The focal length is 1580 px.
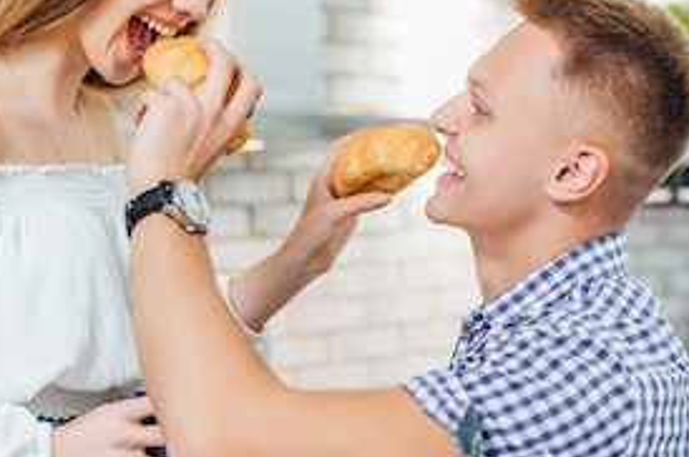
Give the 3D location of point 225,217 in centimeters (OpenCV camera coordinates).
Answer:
(-27, -3, 359)

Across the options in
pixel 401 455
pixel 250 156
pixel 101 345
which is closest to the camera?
pixel 401 455

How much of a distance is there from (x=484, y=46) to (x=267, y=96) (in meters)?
1.21

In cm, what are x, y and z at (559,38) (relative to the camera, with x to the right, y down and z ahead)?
(21, -18, 153)

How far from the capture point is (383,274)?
397cm

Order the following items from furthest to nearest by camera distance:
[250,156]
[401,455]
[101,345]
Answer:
1. [250,156]
2. [101,345]
3. [401,455]

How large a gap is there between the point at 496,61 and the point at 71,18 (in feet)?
1.43

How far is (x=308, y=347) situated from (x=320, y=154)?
0.48m

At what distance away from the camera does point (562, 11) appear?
5.06 ft

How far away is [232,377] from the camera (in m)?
1.32

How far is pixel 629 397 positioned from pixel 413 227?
2.70 m

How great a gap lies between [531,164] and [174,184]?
351 millimetres

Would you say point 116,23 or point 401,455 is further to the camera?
point 116,23

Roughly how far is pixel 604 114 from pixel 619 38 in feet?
0.24

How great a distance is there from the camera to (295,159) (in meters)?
3.79

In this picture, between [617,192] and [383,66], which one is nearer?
[617,192]

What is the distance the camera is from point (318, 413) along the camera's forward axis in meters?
1.33

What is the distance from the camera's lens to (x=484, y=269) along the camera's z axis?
1611mm

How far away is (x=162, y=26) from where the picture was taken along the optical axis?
64.8 inches

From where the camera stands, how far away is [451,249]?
4.17 meters

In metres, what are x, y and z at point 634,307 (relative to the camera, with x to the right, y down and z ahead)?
(0.27, 0.07, 1.49)

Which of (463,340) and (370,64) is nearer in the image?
(463,340)

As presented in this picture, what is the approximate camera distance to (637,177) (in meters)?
1.55
